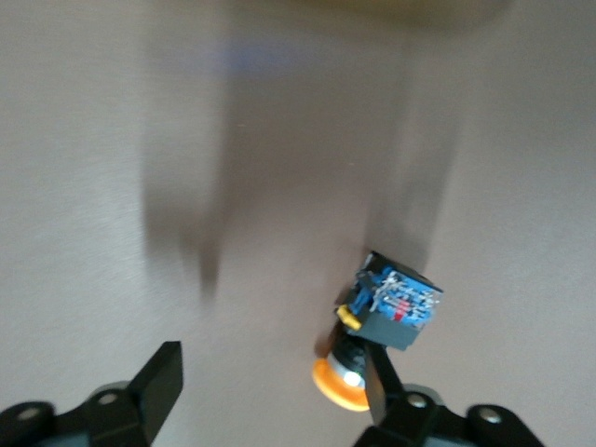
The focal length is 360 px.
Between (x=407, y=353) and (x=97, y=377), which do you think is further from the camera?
(x=407, y=353)

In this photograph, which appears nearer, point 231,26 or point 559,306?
point 231,26

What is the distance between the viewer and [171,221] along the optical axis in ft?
0.571

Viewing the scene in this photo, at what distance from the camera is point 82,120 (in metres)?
0.154

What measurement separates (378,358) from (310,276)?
7.0 centimetres

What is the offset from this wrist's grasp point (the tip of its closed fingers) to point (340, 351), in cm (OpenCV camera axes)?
(3.2, 0.8, 2.9)

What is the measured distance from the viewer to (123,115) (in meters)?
0.156

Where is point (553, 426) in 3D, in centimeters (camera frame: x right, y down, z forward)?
(19.2, 15.3, 27.1)

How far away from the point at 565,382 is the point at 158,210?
0.299 m

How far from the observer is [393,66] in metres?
0.170

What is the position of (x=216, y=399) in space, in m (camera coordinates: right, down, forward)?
(-0.049, 0.102, 0.209)

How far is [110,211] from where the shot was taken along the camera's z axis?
167 mm

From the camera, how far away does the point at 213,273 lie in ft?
0.609

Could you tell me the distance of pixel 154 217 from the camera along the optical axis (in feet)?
0.564

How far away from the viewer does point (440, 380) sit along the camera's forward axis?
237 millimetres

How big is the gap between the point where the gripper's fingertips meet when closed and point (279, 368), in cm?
5.2

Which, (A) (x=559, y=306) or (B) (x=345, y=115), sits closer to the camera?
(B) (x=345, y=115)

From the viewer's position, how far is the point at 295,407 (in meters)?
0.221

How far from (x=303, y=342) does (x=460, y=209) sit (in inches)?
4.59

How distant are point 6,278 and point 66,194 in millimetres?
51

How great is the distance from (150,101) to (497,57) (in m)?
0.167

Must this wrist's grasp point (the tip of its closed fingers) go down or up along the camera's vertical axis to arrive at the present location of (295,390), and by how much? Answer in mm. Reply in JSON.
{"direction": "down", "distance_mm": 41}

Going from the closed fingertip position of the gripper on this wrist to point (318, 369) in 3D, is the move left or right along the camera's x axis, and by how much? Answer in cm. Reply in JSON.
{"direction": "right", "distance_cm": 2.1}

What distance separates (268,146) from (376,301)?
0.092 meters

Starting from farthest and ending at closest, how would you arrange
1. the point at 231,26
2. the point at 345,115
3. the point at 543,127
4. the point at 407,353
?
the point at 407,353
the point at 543,127
the point at 345,115
the point at 231,26

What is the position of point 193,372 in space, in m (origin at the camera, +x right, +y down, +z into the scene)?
(-0.060, 0.082, 0.201)

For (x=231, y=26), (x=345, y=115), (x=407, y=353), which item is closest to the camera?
(x=231, y=26)
